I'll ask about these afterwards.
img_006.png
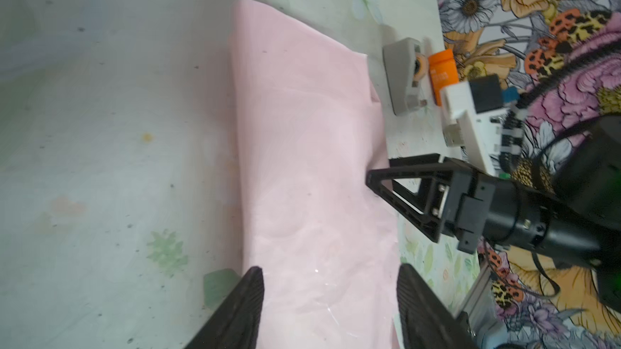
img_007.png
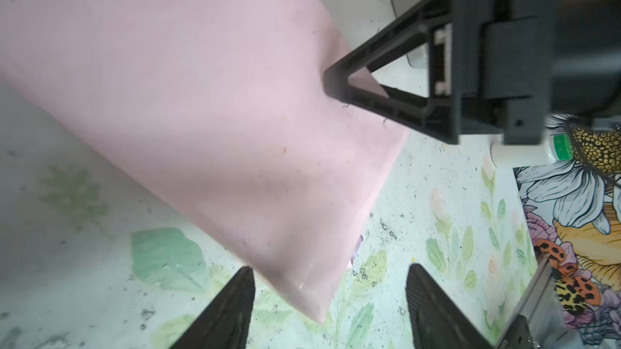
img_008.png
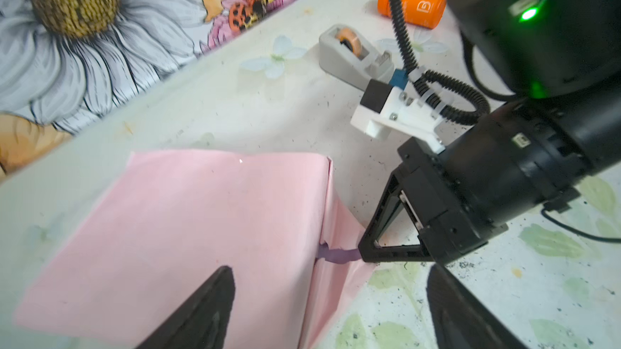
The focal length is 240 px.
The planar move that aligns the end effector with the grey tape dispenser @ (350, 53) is 3 centimeters right and 4 centimeters up.
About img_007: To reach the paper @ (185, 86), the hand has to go left.
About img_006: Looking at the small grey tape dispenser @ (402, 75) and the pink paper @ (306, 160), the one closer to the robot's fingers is the pink paper.
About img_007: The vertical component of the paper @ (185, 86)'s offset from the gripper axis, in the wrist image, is 6 centimeters up.
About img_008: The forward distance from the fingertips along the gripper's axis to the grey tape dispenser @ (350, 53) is 31 centimeters.
